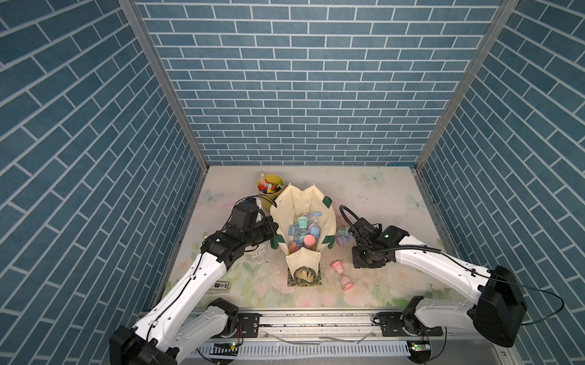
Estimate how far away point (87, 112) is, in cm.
58.2
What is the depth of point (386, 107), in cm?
100.3
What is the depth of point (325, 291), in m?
0.83
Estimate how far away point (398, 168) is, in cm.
125.0
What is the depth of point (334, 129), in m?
1.09
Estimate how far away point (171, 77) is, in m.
0.89
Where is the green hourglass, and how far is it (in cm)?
(302, 220), 92.8 cm
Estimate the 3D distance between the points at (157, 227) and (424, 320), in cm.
95.4
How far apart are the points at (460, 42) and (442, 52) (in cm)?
5.7
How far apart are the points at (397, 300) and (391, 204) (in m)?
0.43
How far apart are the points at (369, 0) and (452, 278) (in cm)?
82.8
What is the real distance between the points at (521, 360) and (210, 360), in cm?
96.3
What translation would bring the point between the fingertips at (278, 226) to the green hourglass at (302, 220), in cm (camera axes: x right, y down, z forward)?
8.5, 0.2, 14.8
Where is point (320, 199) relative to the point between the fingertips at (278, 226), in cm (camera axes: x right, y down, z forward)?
15.4, -9.0, 8.1
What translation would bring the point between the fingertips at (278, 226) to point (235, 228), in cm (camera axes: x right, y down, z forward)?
-8.6, -3.2, -20.6
